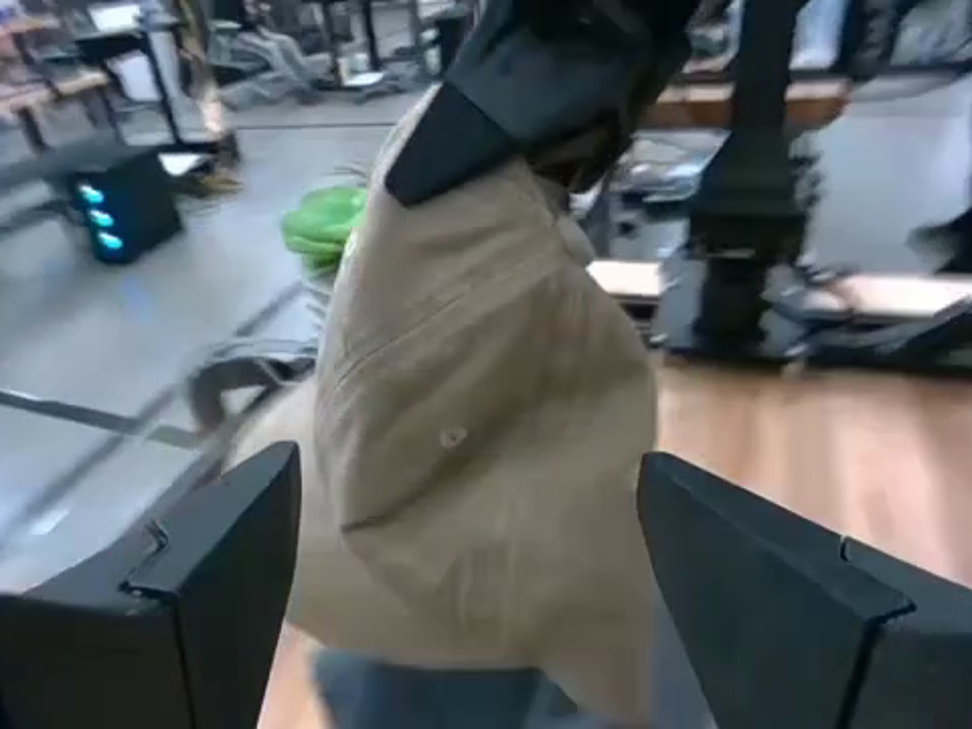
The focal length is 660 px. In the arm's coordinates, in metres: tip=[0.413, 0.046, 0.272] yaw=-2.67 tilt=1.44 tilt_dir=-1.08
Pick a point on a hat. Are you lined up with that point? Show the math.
Hat: at (480, 446)
Where the gripper would land if it went straight down: below the image
Error right in the image ≈ -0.002 m
Error up in the image ≈ 0.084 m
Image right, in the arm's axes = (cos(yaw), sin(yaw)) = (cos(-2.67), sin(-2.67)) = (-0.891, -0.454)
Image up, in the arm's axes = (-sin(yaw), cos(yaw)) = (0.454, -0.891)
Move = error right × image right + error up × image up = -0.002 × (-0.891, -0.454) + 0.084 × (0.454, -0.891) = (0.040, -0.074) m
New position = tip + move = (0.413, 0.046) + (0.040, -0.074) = (0.453, -0.028) m
Distance to move = √(0.040² + (-0.074)²) = 0.084 m
Lined up (within 0.02 m)? 0.084 ≥ 0.02, so no
